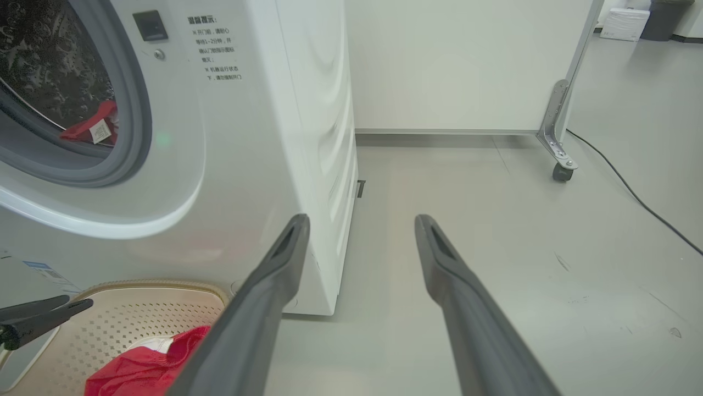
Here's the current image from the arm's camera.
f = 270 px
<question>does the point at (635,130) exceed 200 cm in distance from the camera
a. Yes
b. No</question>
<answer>b</answer>
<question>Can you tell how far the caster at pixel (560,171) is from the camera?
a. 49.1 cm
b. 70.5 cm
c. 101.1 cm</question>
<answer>b</answer>
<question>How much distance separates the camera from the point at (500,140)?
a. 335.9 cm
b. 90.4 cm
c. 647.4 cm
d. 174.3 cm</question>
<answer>b</answer>
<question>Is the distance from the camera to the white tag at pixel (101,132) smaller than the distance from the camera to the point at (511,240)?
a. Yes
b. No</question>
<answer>a</answer>
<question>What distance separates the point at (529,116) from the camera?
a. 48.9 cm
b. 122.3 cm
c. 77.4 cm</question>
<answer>c</answer>
